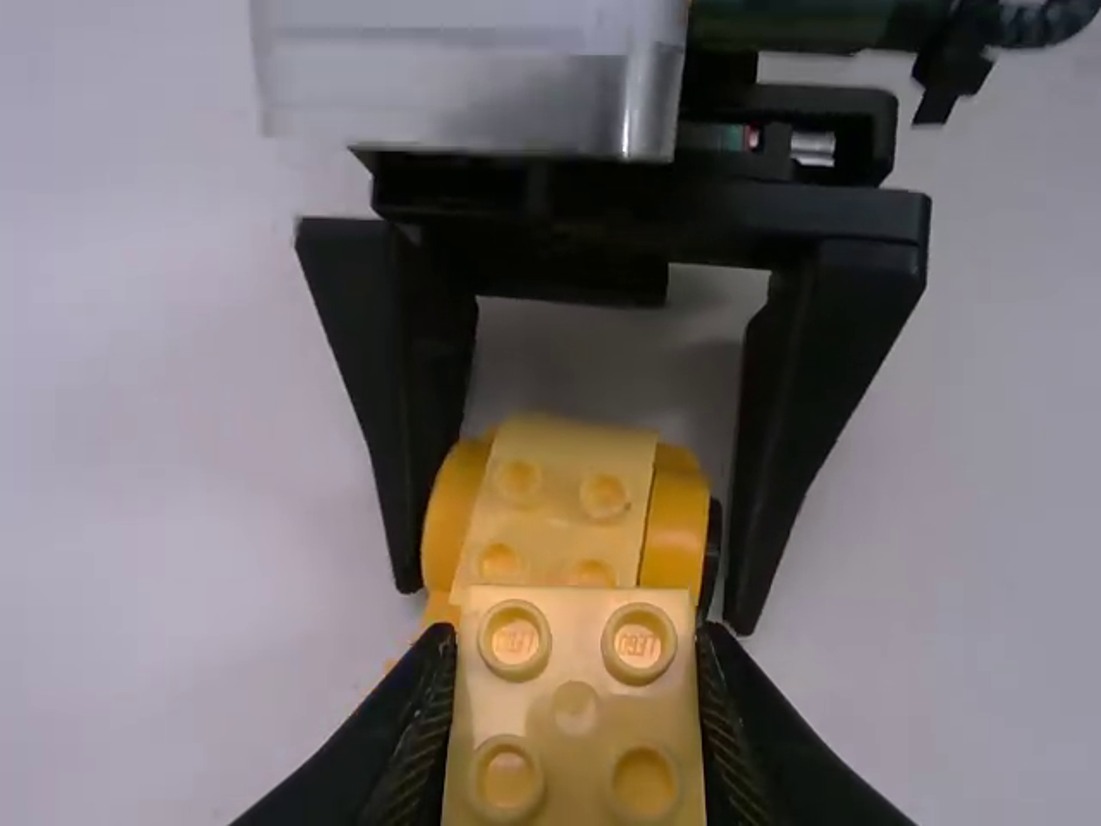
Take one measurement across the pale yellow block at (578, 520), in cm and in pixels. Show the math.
Real size ≈ 3.1 cm
Endpoints: (476, 505), (644, 530)
Size in the image = √((644 - 476)² + (530 - 505)²) = 170 px
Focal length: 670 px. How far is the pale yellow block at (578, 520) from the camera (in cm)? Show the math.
Distance from the camera = focal length · real size / size in the image = 670 · 3.1 / 170 = 12.2 cm
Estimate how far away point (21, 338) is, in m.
0.206
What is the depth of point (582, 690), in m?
0.088
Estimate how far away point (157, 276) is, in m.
0.215
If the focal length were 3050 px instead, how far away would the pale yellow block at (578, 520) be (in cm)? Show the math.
Distance from the camera = focal length · real size / size in the image = 3050 · 3.1 / 170 = 55.6 cm
